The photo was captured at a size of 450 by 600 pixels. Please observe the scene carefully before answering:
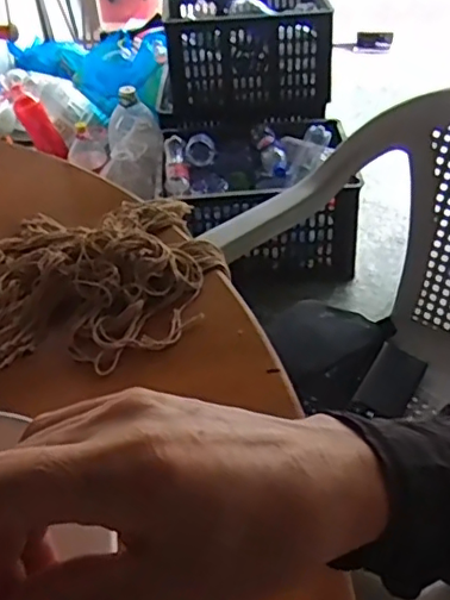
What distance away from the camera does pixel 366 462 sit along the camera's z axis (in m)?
0.230

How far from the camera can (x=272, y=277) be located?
1718 millimetres

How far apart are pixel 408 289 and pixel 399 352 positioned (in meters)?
0.097

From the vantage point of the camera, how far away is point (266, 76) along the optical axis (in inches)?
69.08

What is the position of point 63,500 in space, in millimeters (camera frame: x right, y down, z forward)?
(-42, 52, 180)

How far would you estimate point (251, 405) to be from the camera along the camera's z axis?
0.511 m

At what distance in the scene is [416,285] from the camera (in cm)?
100.9

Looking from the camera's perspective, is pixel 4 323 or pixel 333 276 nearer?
pixel 4 323

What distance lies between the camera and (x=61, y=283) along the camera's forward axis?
0.581 metres

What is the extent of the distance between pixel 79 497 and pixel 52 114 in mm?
2095

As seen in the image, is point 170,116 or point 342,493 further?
point 170,116

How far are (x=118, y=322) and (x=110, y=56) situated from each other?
1.804 m

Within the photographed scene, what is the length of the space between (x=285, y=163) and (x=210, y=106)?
0.340 m

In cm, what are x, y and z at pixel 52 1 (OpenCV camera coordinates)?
(-68.5, -118.6, 260.2)

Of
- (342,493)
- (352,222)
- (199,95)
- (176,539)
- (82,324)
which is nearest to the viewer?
(176,539)

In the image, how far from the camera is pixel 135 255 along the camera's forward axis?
59.9 centimetres

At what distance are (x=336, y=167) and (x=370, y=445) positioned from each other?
2.489 feet

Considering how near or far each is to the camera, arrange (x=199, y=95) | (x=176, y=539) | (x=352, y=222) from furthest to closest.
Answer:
(x=199, y=95)
(x=352, y=222)
(x=176, y=539)

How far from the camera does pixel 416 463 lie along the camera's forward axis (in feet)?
0.788

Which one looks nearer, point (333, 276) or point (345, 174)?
point (345, 174)

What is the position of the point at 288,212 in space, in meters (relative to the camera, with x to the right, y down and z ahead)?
(0.094, -0.129, 0.980)

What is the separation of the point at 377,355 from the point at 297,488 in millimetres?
841

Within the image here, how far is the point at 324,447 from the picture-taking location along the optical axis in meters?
0.227
